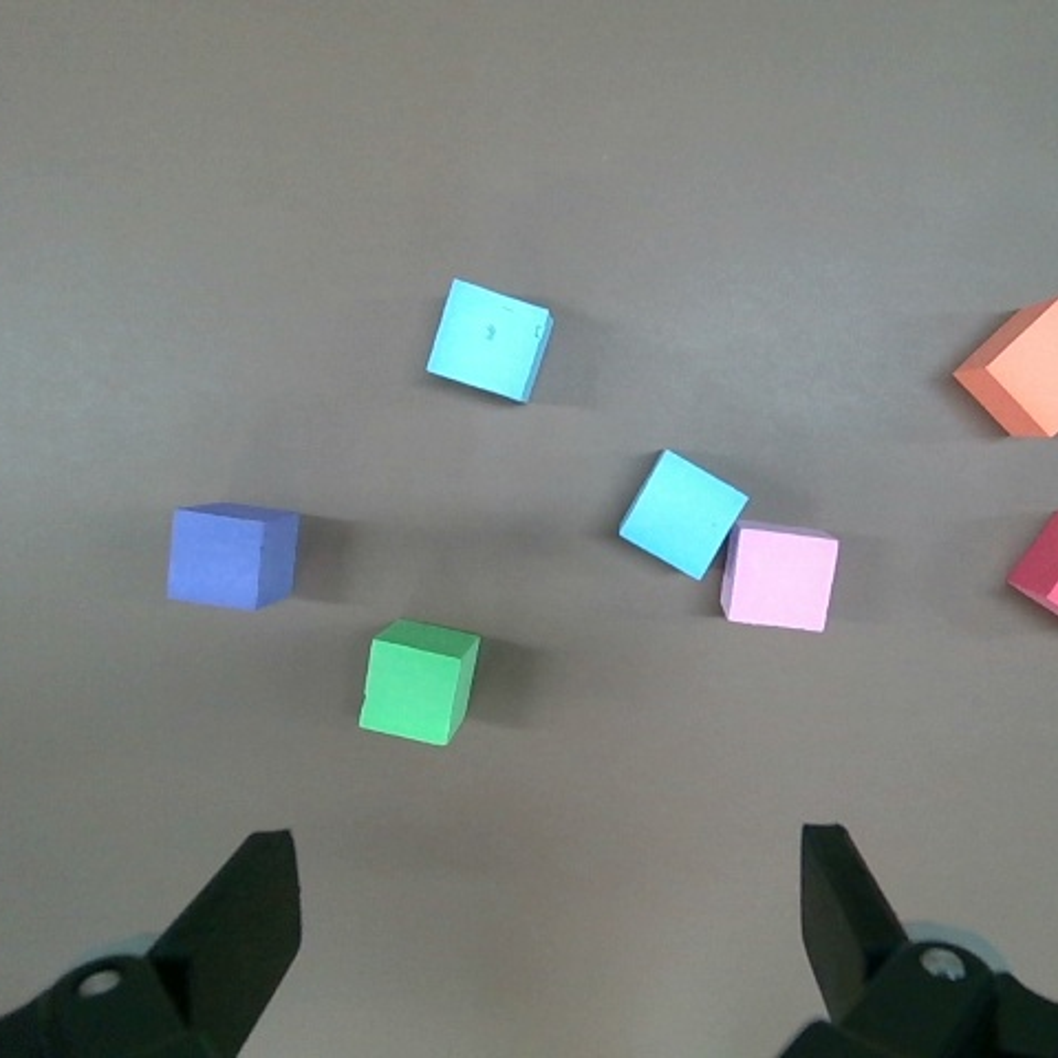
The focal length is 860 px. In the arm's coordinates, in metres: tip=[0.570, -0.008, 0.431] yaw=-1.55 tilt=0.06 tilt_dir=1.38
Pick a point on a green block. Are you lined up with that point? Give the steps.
Green block: at (422, 662)
Going straight down, the gripper lands at: (622, 554)
Error right in the image ≈ -0.124 m
Error up in the image ≈ -0.058 m
Image right, in the arm's axes = (cos(yaw), sin(yaw)) = (cos(-1.55), sin(-1.55)) = (0.021, -1.000)
Image up, in the arm's axes = (-sin(yaw), cos(yaw)) = (1.000, 0.021)
Move = error right × image right + error up × image up = -0.124 × (0.021, -1.000) + (-0.058) × (1.000, 0.021) = (-0.061, 0.123) m
Target = tip + move = (0.570, -0.008) + (-0.061, 0.123) = (0.509, 0.115) m
Length of the move = √((-0.061)² + 0.123²) = 0.137 m
Lined up (within 0.02 m)? 0.137 ≥ 0.02, so no
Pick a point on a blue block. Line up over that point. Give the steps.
Blue block: at (682, 516)
Going straight down, the gripper lands at: (622, 554)
Error right in the image ≈ 0.040 m
Error up in the image ≈ 0.030 m
Image right, in the arm's axes = (cos(yaw), sin(yaw)) = (cos(-1.55), sin(-1.55)) = (0.021, -1.000)
Image up, in the arm's axes = (-sin(yaw), cos(yaw)) = (1.000, 0.021)
Move = error right × image right + error up × image up = 0.040 × (0.021, -1.000) + 0.030 × (1.000, 0.021) = (0.031, -0.039) m
Target = tip + move = (0.570, -0.008) + (0.031, -0.039) = (0.601, -0.047) m
Length of the move = √(0.031² + (-0.039)²) = 0.050 m
Lined up before moving (within 0.02 m)? 0.050 ≥ 0.02, so no
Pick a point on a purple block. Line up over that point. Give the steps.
Purple block: at (232, 549)
Going straight down, the gripper lands at: (622, 554)
Error right in the image ≈ -0.246 m
Error up in the image ≈ 0.012 m
Image right, in the arm's axes = (cos(yaw), sin(yaw)) = (cos(-1.55), sin(-1.55)) = (0.021, -1.000)
Image up, in the arm's axes = (-sin(yaw), cos(yaw)) = (1.000, 0.021)
Move = error right × image right + error up × image up = -0.246 × (0.021, -1.000) + 0.012 × (1.000, 0.021) = (0.007, 0.246) m
Target = tip + move = (0.570, -0.008) + (0.007, 0.246) = (0.577, 0.238) m
Length of the move = √(0.007² + 0.246²) = 0.246 m
Lined up before moving (within 0.02 m)? 0.246 ≥ 0.02, so no
